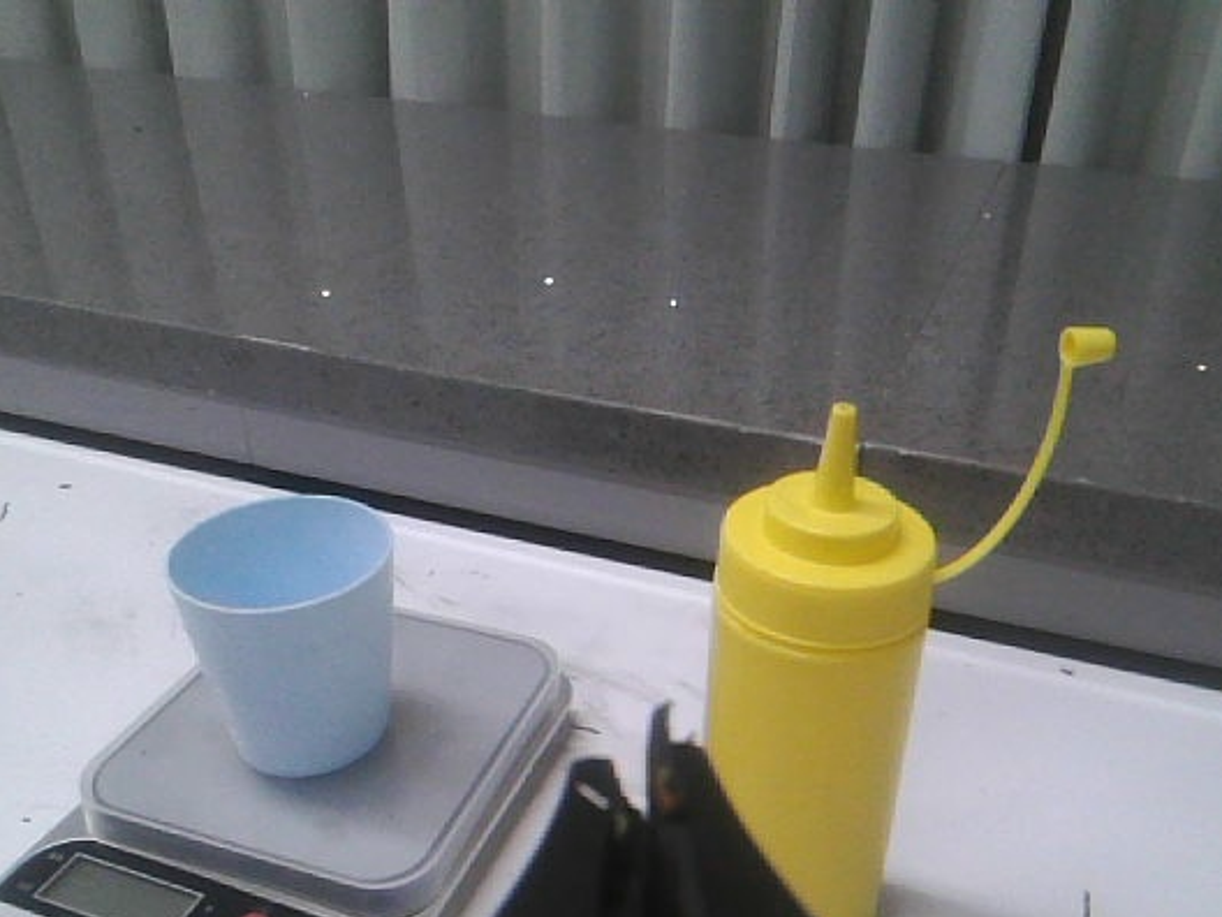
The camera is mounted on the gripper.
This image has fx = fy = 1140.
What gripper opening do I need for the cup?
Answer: 0.066 m or so.
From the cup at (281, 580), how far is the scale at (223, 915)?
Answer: That's roughly 0.116 m.
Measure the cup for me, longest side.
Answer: 0.100 m or so.
